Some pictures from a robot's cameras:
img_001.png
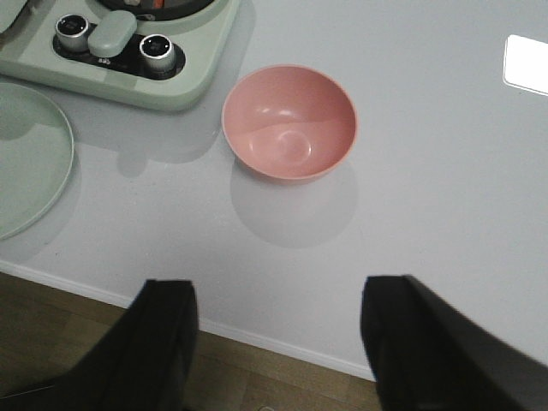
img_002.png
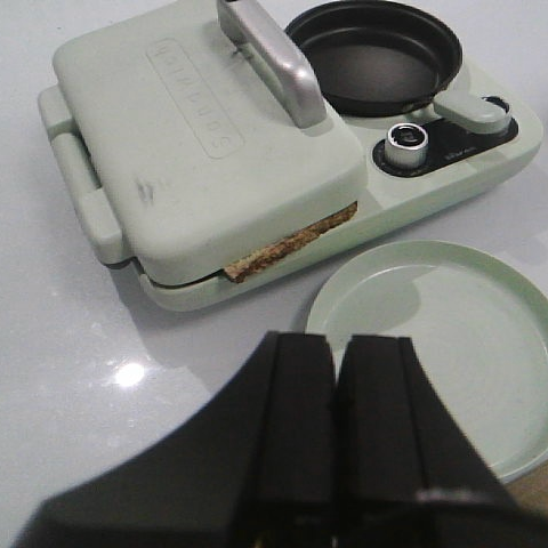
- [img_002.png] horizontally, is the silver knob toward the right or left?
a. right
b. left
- a
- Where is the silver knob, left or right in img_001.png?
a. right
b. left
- b
